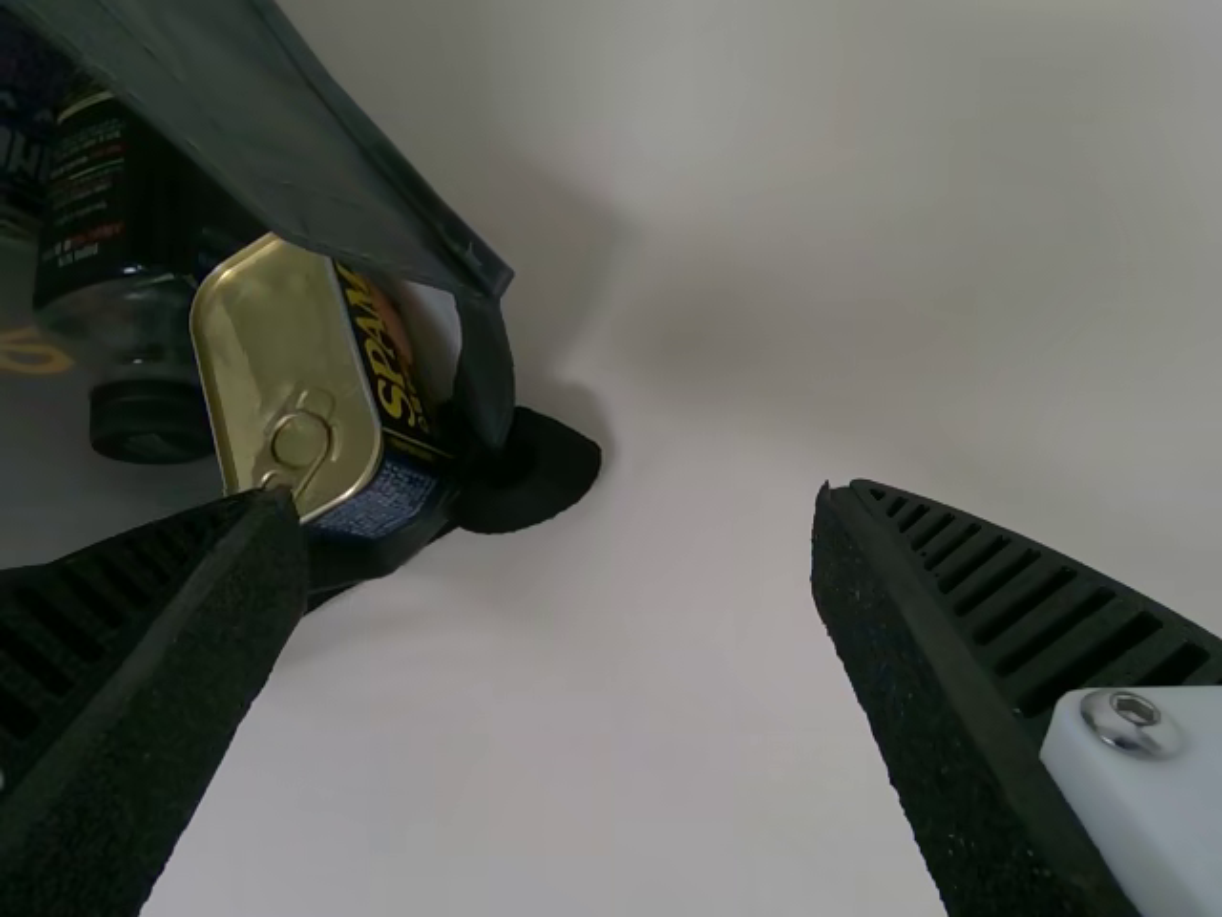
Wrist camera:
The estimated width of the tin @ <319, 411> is 6.6 centimetres.
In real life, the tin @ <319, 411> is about 10.4 centimetres long.
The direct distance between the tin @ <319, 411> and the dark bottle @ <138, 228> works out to 9.7 centimetres.
